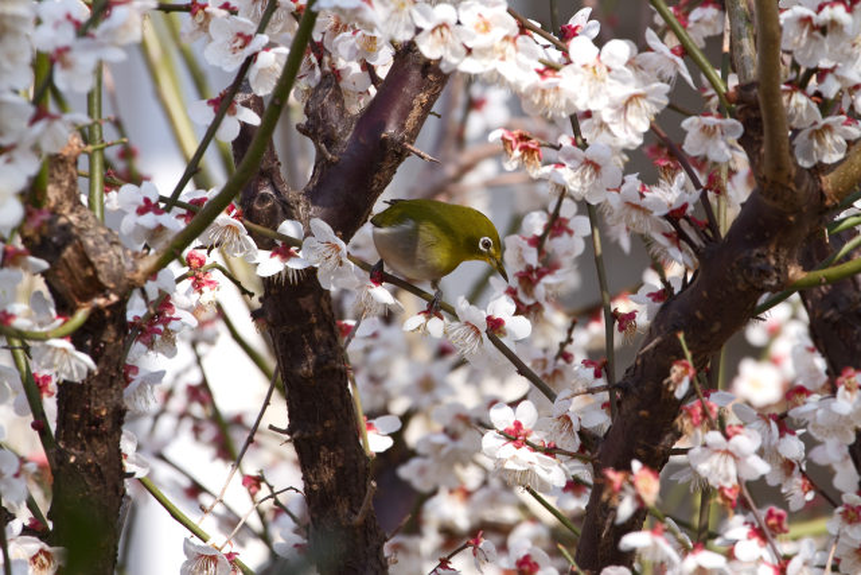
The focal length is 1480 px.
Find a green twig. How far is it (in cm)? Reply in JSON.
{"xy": [603, 303], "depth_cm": 79.9}
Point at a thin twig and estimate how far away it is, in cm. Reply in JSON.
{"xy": [245, 445], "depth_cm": 76.9}
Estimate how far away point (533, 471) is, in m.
0.764
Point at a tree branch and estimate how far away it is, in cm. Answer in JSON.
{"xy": [704, 335], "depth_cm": 72.6}
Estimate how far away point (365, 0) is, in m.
0.627
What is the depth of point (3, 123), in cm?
58.4
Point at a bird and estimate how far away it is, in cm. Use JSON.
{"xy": [433, 240], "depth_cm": 101.6}
